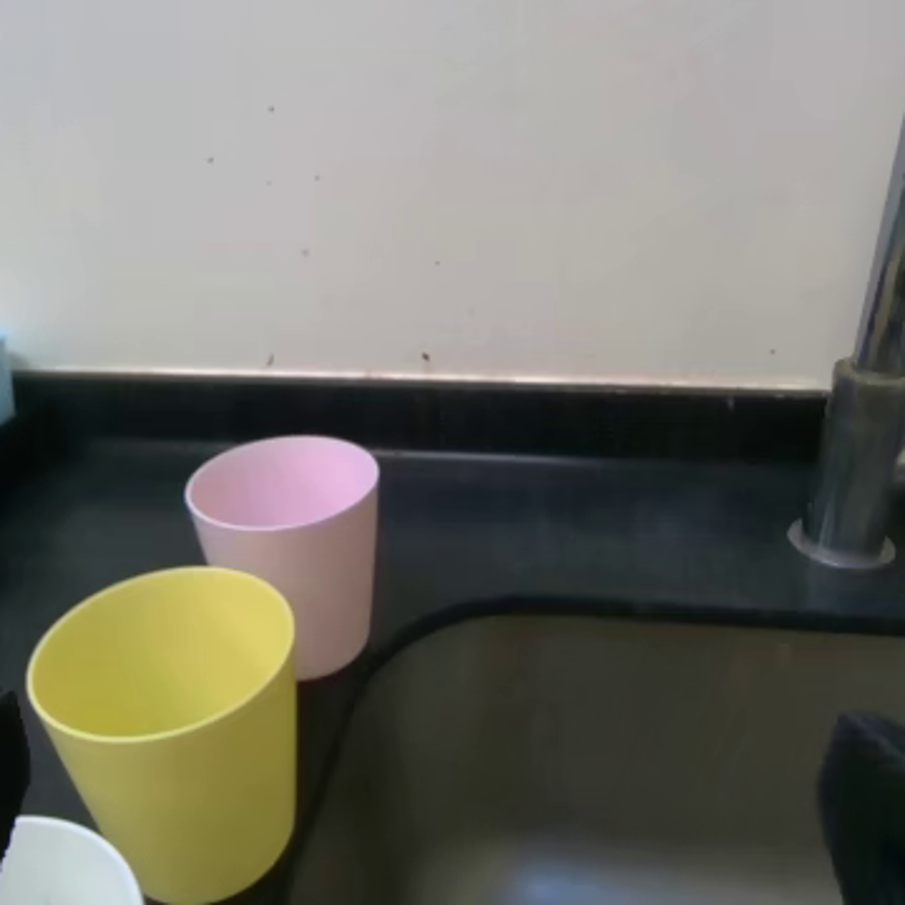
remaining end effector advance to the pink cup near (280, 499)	9 inches
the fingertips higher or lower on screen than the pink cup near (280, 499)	Lower
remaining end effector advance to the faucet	11 inches
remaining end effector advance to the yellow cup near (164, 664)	5 inches
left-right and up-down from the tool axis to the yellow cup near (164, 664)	4 inches left, 4 inches down
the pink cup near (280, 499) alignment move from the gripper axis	3 inches left, 4 inches down
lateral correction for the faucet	Right
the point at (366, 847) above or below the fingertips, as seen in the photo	Below
